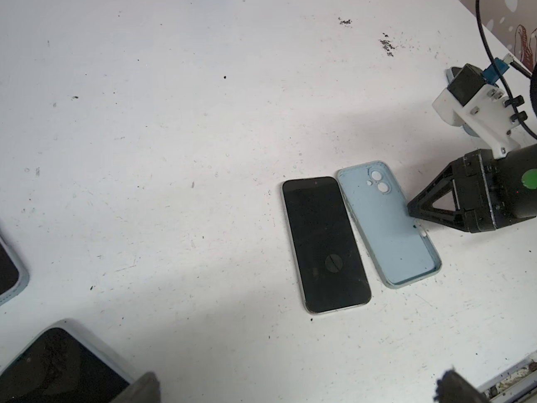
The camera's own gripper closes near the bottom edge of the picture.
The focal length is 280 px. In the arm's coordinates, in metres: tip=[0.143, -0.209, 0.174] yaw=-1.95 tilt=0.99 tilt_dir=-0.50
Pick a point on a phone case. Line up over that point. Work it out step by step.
Phone case: pixel (403, 250)
Going straight down, the gripper lands at: (260, 391)
Offset right in the picture ≈ 0.157 m
Offset up in the picture ≈ 0.131 m
Picture right, in the arm's axes = (cos(yaw), sin(yaw)) = (cos(-1.95), sin(-1.95)) = (-0.370, -0.929)
Picture up, in the arm's axes = (-sin(yaw), cos(yaw)) = (0.929, -0.370)
Move = offset right · picture right + offset up · picture up = 0.157 · (-0.370, -0.929) + 0.131 · (0.929, -0.370) = (0.064, -0.194) m
New position = tip + move = (0.143, -0.209) + (0.064, -0.194) = (0.207, -0.403) m
Distance to move = √(0.064² + (-0.194)²) = 0.204 m
Lined up already (within 0.02 m)? 0.204 ≥ 0.02, so no
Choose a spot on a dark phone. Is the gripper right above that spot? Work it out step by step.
Dark phone: pixel (56, 385)
Going straight down, the gripper lands at: (260, 391)
Offset right in the picture ≈ -0.153 m
Offset up in the picture ≈ 0.005 m
Picture right, in the arm's axes = (cos(yaw), sin(yaw)) = (cos(-1.95), sin(-1.95)) = (-0.370, -0.929)
Picture up, in the arm's axes = (-sin(yaw), cos(yaw)) = (0.929, -0.370)
Move = offset right · picture right + offset up · picture up = -0.153 · (-0.370, -0.929) + 0.005 · (0.929, -0.370) = (0.061, 0.140) m
New position = tip + move = (0.143, -0.209) + (0.061, 0.140) = (0.204, -0.069) m
Distance to move = √(0.061² + 0.140²) = 0.153 m
Lined up (within 0.02 m)? 0.153 ≥ 0.02, so no
